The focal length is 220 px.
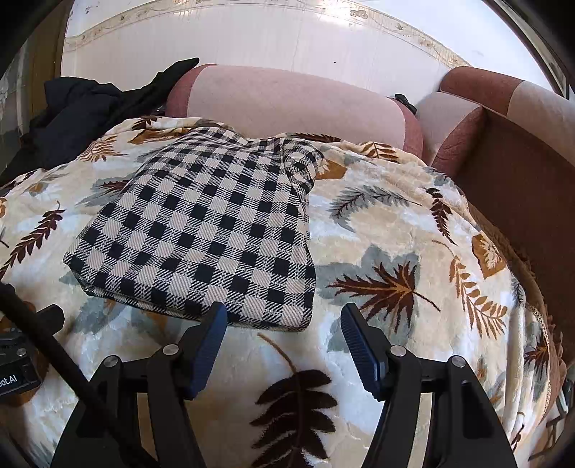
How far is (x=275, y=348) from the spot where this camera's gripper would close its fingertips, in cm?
4.5

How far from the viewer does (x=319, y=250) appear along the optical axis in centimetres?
23.9

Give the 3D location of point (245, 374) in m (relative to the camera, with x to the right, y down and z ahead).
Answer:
(-0.026, 0.087, 0.132)

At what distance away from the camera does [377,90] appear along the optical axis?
0.67 meters

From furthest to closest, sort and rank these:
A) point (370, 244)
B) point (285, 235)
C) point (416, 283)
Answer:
1. point (370, 244)
2. point (416, 283)
3. point (285, 235)

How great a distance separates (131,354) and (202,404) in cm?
6.5

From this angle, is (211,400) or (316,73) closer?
(211,400)

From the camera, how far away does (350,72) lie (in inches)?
24.73

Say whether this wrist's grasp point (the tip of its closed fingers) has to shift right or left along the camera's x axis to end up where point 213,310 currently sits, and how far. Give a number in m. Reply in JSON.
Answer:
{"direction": "left", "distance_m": 0.036}

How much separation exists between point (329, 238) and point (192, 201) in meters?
0.16

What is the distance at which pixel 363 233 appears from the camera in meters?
0.28

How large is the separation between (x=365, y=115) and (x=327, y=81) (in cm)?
16.2

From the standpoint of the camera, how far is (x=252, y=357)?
0.14 meters

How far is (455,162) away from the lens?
548 mm

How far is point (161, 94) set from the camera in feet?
1.53

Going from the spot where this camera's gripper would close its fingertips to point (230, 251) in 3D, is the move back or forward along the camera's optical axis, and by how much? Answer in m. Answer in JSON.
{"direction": "forward", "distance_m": 0.047}

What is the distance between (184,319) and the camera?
156mm

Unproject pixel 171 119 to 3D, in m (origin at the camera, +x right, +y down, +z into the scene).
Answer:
(-0.300, -0.342, 0.460)

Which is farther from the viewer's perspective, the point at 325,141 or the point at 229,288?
the point at 325,141

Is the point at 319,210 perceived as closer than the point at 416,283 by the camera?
No

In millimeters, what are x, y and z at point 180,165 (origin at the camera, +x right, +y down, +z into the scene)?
(-112, -89, 207)

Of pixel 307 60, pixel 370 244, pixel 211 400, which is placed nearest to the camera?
pixel 211 400

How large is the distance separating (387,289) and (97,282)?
0.881 ft

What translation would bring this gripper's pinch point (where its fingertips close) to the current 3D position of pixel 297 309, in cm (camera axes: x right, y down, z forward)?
(0.8, 0.6, 2.0)

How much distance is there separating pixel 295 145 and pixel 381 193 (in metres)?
0.19

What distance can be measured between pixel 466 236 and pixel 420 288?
0.27 metres

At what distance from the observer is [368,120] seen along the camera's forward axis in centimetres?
52.3
